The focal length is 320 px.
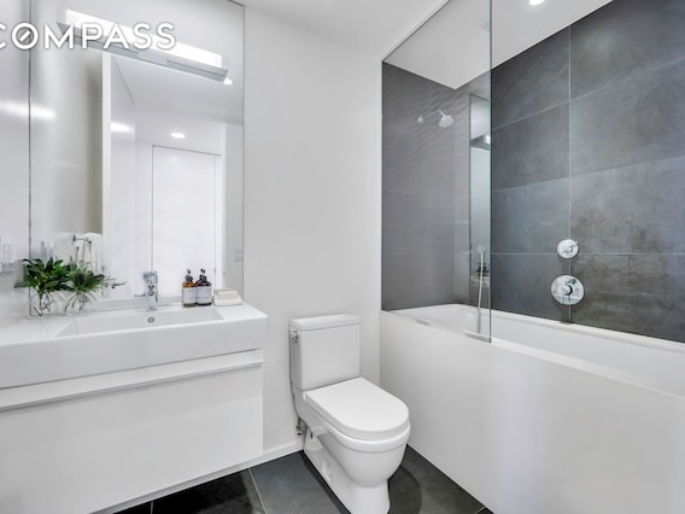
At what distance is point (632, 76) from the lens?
5.72 ft

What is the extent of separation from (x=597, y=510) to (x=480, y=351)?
631mm

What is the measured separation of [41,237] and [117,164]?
0.43 meters

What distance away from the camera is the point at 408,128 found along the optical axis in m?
2.11

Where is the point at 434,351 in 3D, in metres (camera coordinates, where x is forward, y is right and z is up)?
(1.77, 0.51, -0.52)

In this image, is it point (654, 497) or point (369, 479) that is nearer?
point (654, 497)

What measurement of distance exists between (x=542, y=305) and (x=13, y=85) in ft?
9.52

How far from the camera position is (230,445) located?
1.28 m

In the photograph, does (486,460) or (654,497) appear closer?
(654,497)

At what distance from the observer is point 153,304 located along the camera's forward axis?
153 centimetres

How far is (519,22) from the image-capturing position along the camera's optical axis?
1972mm

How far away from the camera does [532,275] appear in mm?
2207

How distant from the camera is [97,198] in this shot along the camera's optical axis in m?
1.49

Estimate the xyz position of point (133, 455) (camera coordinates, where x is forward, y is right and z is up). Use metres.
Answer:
(1.11, -0.71, -0.68)

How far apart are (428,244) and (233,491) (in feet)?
5.65

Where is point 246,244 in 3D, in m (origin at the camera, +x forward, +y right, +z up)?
(1.78, -0.53, 0.07)

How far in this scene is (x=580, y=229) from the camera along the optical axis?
6.49ft

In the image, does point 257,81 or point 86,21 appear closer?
point 86,21

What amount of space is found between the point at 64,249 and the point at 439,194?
196 cm

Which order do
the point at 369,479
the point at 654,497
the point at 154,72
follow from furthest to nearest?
the point at 154,72
the point at 369,479
the point at 654,497

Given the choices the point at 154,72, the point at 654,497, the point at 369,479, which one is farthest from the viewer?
the point at 154,72

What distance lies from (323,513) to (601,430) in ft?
3.86

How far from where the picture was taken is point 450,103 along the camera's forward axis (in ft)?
6.25
